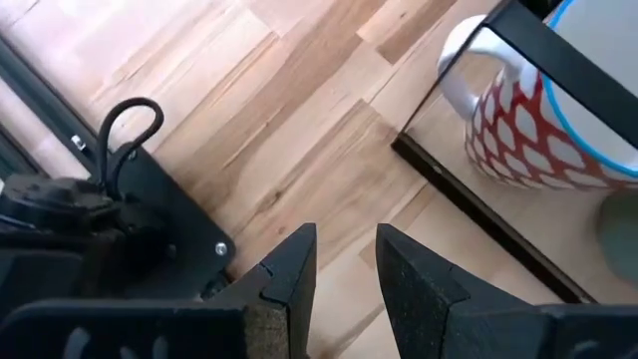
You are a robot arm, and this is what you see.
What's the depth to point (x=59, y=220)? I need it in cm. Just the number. 13
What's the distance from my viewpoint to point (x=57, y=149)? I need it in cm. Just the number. 28
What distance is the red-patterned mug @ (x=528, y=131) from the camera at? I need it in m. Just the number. 0.13
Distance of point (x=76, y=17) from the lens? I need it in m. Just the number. 0.29
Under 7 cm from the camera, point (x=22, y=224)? no
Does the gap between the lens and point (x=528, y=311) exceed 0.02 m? yes
